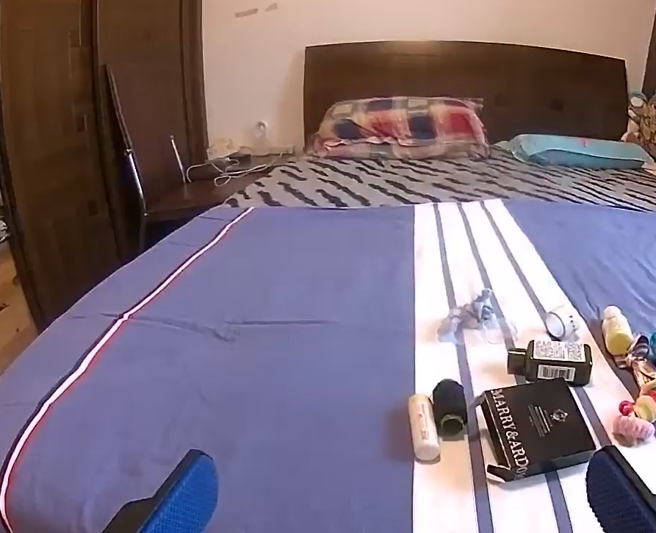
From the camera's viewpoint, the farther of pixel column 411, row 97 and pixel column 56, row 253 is pixel column 411, row 97.
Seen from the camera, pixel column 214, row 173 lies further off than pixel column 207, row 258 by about 108 cm.
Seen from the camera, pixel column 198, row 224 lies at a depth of 97 cm.
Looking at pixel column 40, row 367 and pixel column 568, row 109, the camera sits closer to pixel column 40, row 367.
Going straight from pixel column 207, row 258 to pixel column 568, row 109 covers 174 cm.
